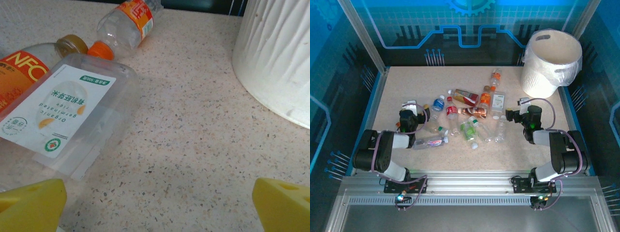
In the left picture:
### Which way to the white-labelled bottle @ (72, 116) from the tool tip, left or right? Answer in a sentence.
To grasp the white-labelled bottle @ (72, 116), the jaws have to slide left.

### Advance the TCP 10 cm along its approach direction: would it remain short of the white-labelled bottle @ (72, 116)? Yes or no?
No.

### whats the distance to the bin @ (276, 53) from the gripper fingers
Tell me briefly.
The bin @ (276, 53) lies roughly 17.1 cm from the fingertips.

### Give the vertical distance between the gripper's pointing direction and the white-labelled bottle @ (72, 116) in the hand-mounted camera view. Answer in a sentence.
According to the wrist camera, the white-labelled bottle @ (72, 116) sits relative to the claw's center line at 0.8 cm up.

